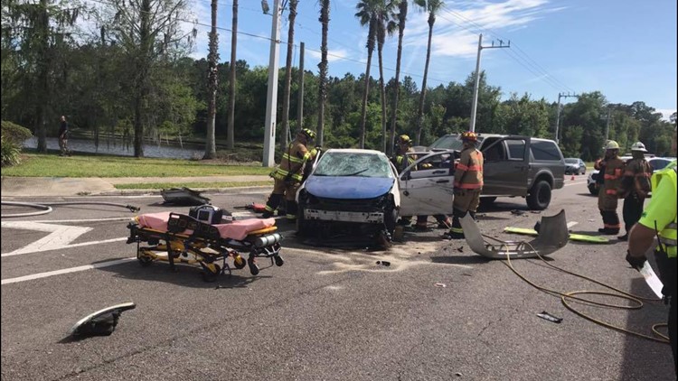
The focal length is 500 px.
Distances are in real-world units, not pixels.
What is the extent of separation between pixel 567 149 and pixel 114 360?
81967 millimetres

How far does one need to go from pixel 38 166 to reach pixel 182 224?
12.8 metres

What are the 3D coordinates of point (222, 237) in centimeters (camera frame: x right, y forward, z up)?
(-139, 600, -57)

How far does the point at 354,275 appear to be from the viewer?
646 centimetres

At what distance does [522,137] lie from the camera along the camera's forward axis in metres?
13.6

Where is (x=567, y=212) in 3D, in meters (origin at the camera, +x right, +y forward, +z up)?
(6.70, 14.78, -0.65)

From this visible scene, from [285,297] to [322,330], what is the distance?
99 centimetres

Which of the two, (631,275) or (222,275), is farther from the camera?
(631,275)

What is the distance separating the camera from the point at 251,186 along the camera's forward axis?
1641 cm

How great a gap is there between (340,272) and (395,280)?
742 mm

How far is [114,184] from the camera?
13.9 m

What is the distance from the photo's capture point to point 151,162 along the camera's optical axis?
75.9 ft

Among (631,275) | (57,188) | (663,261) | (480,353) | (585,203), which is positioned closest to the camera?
(663,261)

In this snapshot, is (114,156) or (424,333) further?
(114,156)

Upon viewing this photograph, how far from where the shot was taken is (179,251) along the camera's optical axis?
6.08m

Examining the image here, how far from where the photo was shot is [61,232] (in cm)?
791

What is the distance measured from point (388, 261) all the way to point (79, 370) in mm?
4590

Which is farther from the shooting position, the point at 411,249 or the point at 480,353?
the point at 411,249

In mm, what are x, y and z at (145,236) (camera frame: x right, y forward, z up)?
(-2430, 6309, -583)

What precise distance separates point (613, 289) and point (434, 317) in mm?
2980

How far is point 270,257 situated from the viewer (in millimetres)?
6488

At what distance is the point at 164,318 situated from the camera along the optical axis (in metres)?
4.61

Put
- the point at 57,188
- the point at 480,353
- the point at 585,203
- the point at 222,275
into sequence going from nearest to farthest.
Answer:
the point at 480,353
the point at 222,275
the point at 57,188
the point at 585,203
